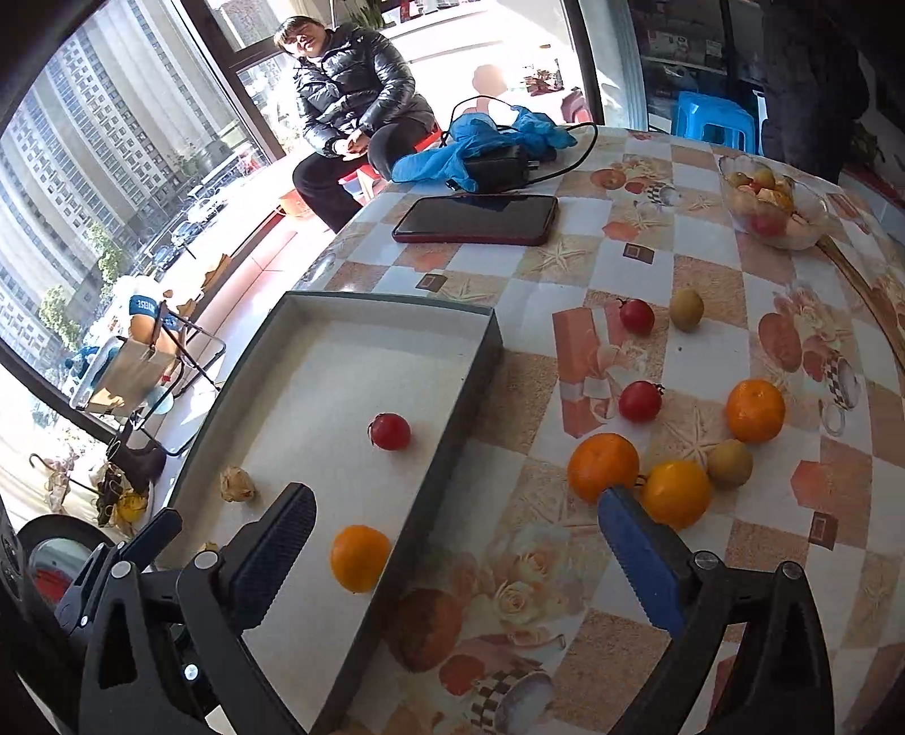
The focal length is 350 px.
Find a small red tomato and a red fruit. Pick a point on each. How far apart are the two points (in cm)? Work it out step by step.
Small red tomato: pixel (388, 432), depth ~ 19.9 cm
Red fruit: pixel (636, 315), depth ~ 19.6 cm
Difference in the image plane ~ 16.9 cm
Depth difference = 19.9 - 19.6 = 0.3 cm
Distance = sqrt(difference in the image plane**2 + depth difference**2) = sqrt(16.9**2 + 0.3**2) = 16.9 cm
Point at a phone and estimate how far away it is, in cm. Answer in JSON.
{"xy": [463, 217], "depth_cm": 31.6}
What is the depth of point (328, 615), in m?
0.17
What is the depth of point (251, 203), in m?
1.56
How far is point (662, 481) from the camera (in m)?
0.14
